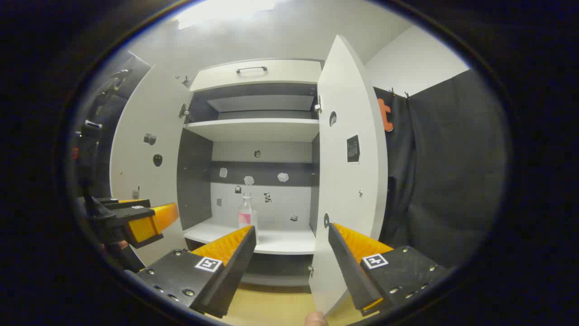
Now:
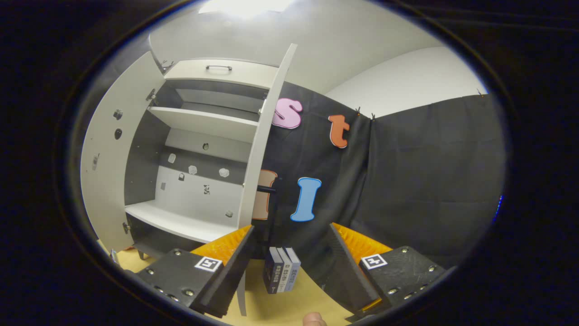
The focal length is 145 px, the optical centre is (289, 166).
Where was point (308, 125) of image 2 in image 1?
hidden
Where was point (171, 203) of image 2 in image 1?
[232, 218]
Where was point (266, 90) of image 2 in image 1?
[313, 85]
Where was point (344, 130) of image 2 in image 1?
[387, 113]
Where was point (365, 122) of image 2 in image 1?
[402, 101]
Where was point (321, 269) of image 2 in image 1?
hidden
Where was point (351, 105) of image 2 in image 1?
[383, 87]
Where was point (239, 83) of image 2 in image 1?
[279, 82]
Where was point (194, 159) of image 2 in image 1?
[247, 169]
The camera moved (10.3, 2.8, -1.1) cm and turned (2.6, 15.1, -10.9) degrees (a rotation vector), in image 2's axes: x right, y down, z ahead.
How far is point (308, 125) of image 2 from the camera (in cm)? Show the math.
Match in image 1: hidden, so can't triangulate
Depth ~ 85.1 cm
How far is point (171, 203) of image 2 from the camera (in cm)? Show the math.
Match in image 1: (232, 218)
Lens distortion: too large to triangulate
Depth ~ 54.6 cm
